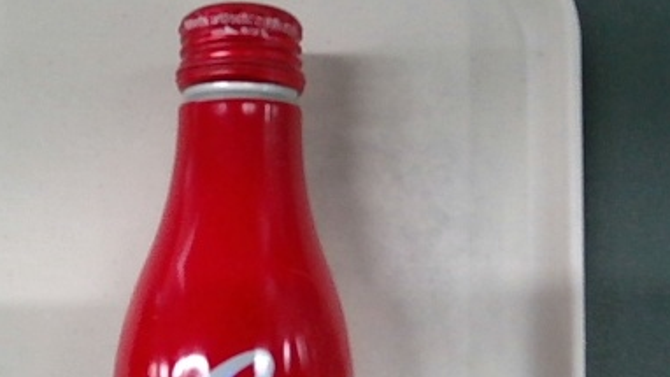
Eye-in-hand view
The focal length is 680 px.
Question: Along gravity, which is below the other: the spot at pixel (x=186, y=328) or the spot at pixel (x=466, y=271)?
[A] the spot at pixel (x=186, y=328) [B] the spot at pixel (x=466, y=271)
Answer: B

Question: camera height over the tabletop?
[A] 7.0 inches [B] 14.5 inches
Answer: A

